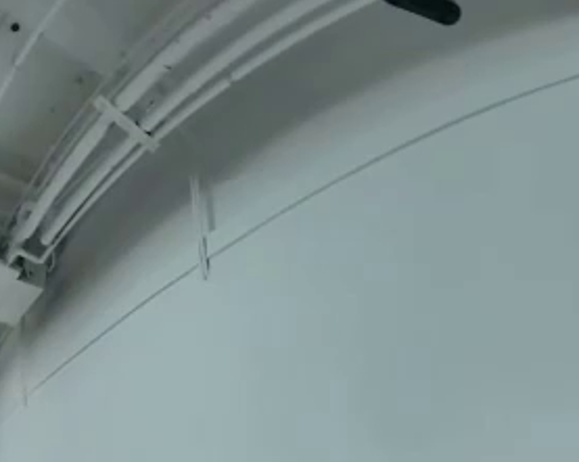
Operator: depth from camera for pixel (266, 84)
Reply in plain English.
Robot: From the viewpoint of this photo, pixel (266, 84) is 6.5 ft away.
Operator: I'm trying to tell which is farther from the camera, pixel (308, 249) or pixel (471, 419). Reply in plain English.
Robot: In terms of distance to the camera, between pixel (308, 249) and pixel (471, 419) the larger belongs to pixel (308, 249).
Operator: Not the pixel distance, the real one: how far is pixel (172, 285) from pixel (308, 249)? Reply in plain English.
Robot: The Euclidean distance from pixel (172, 285) to pixel (308, 249) measures 2.5 ft.
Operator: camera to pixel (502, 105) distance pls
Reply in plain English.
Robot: Pixel (502, 105) sits 3.5 ft from the camera.
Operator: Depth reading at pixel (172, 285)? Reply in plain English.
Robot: The image puts pixel (172, 285) at a depth of 5.0 ft.
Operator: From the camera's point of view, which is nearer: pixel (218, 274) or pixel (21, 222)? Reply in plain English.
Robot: Between pixel (218, 274) and pixel (21, 222), the lens is nearest to pixel (218, 274).
